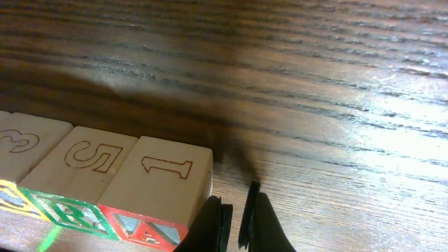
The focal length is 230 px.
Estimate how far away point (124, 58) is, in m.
0.070
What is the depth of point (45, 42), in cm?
7.1
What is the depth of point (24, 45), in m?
0.074
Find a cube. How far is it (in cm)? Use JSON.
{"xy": [155, 197], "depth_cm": 7.3}
